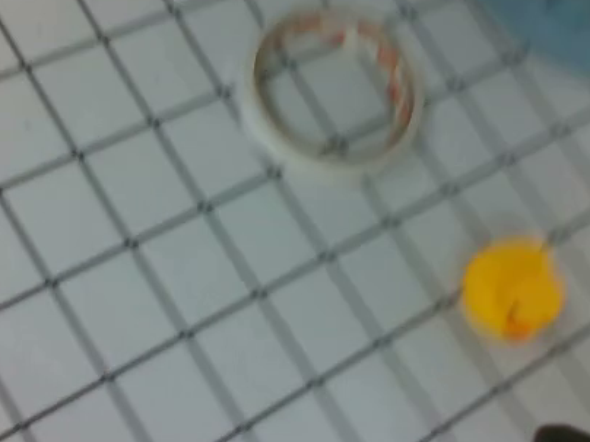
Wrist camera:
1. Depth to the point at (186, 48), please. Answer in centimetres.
41.6 centimetres.
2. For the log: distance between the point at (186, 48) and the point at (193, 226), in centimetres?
8.8 centimetres.
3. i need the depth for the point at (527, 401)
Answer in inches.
16.7 inches.
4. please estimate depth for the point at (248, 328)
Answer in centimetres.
38.5 centimetres.
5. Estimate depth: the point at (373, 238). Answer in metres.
0.421 metres.
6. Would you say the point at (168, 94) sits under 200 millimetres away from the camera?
No.
